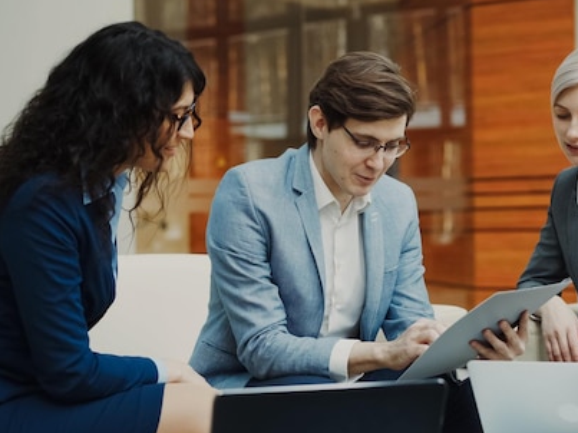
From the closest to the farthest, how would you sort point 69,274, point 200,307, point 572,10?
point 69,274 → point 200,307 → point 572,10

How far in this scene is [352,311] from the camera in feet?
8.72

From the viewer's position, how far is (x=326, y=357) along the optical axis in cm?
243

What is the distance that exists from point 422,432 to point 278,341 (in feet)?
2.68

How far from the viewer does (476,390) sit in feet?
6.61

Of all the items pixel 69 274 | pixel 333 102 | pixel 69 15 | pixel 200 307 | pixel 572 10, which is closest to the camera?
pixel 69 274

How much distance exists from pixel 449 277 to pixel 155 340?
4218 millimetres

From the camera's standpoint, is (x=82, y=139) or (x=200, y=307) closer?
(x=82, y=139)

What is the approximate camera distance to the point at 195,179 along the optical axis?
24.6 ft

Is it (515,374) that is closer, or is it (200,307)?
(515,374)

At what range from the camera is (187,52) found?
2.14 metres

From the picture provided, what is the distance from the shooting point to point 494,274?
665cm

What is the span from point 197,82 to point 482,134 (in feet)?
15.6

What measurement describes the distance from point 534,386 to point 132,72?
91 centimetres

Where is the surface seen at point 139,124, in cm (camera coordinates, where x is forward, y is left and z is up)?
(205, 27, 17)

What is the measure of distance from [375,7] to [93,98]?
5448 millimetres

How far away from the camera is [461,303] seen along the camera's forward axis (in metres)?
6.84

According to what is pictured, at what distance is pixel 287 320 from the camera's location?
2587 millimetres

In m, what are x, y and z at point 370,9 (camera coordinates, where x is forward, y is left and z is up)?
(7.31, -0.53, 1.34)

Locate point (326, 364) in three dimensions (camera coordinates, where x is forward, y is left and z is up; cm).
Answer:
(242, -8, -32)

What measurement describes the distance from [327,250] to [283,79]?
4876mm

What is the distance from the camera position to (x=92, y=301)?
81.8 inches

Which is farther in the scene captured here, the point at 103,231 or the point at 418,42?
the point at 418,42
